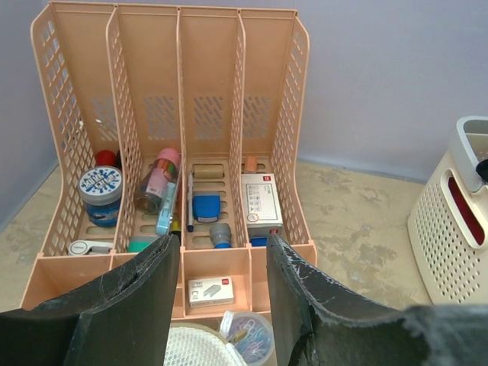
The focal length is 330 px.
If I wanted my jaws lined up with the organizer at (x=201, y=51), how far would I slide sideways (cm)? left by 4.6
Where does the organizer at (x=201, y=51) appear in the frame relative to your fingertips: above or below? above
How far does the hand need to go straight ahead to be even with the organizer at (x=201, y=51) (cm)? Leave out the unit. 37.6
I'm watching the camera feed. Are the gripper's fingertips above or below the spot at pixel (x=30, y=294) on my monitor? above
